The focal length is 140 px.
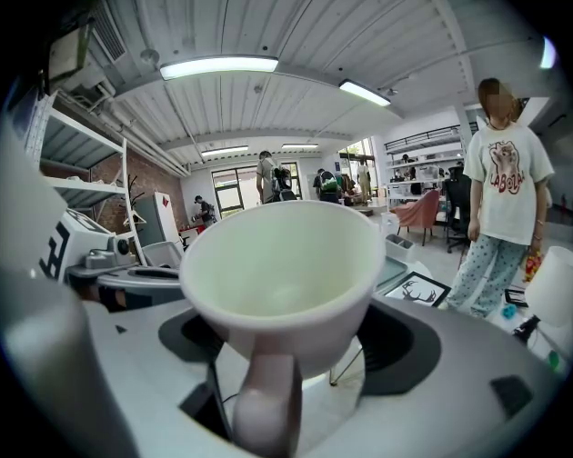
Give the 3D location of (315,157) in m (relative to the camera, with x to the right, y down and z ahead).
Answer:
(1.151, -2.876, 5.087)

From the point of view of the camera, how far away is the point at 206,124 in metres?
2.16

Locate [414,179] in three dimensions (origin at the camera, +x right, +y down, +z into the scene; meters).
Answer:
(2.840, -1.083, 2.277)

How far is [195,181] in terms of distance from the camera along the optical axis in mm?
3996

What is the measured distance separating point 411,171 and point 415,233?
1.49m

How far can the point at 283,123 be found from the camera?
2.78 metres

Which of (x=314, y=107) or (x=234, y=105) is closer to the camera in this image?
(x=234, y=105)

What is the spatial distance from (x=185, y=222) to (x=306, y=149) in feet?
16.22

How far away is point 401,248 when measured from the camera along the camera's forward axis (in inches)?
17.94

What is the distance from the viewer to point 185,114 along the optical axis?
63.72 inches

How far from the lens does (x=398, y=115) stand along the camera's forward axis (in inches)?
81.78

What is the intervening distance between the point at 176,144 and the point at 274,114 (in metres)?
2.25

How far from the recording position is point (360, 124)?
116.89 inches

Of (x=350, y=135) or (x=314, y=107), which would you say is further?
(x=350, y=135)

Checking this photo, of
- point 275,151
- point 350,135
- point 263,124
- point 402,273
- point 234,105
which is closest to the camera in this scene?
point 402,273

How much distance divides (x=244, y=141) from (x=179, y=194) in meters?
2.61

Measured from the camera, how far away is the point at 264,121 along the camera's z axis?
100.92 inches
